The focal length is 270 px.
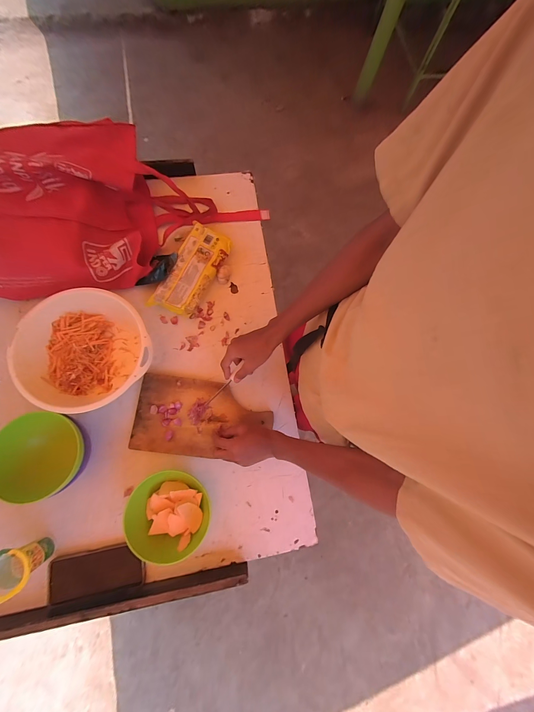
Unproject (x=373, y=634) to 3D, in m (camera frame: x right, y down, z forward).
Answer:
(0.464, 1.216, 1.181)

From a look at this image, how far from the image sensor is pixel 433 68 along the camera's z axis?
184.4cm

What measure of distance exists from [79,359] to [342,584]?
142.8cm

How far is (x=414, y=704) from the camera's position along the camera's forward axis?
1.139m

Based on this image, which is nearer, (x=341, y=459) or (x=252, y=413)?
(x=341, y=459)

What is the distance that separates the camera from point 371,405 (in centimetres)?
32.5

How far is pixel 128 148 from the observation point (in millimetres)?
589

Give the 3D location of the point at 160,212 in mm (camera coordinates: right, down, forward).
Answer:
(-275, -371, 698)

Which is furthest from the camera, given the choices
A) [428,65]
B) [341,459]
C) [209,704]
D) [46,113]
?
[428,65]

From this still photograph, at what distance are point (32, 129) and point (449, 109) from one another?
30.96 inches

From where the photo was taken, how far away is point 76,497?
537mm

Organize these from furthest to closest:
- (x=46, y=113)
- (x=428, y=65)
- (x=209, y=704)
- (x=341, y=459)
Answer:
(x=428, y=65) > (x=46, y=113) > (x=209, y=704) > (x=341, y=459)

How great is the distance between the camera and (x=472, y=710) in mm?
1147

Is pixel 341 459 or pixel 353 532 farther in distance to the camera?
pixel 353 532

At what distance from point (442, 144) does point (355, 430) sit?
30.4cm

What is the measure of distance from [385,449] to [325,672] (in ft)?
4.935

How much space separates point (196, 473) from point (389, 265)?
20.70 inches

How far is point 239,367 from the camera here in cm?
56.2

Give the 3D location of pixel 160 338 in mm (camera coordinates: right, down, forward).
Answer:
(-252, -41, 640)

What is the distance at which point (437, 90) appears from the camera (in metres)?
0.242

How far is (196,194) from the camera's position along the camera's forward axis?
0.716 metres

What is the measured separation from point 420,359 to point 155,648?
5.186ft
